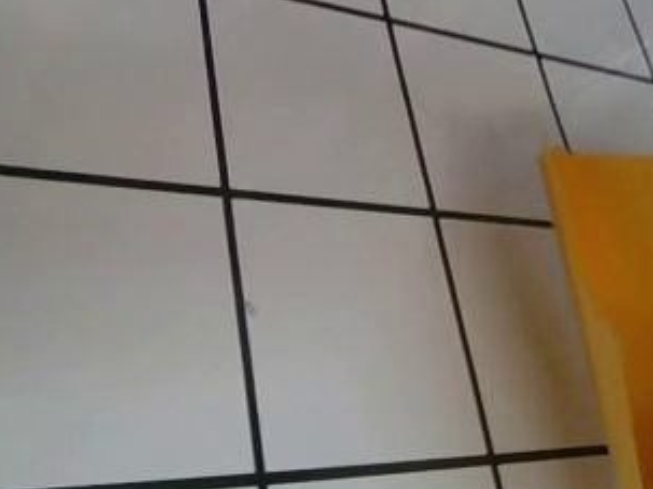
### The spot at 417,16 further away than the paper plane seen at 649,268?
yes

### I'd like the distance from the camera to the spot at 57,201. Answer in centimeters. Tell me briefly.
The spot at 57,201 sits 27.5 centimeters from the camera.

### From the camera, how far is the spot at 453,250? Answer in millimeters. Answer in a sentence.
The spot at 453,250 has a depth from the camera of 367 millimeters.

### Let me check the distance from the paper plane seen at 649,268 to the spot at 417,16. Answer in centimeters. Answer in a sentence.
A straight line from the paper plane seen at 649,268 to the spot at 417,16 would be 16.7 centimeters long.

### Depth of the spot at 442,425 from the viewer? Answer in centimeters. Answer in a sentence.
The range from the camera to the spot at 442,425 is 32.9 centimeters.

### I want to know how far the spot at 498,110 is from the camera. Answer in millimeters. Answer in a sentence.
The distance from the camera to the spot at 498,110 is 420 millimeters.

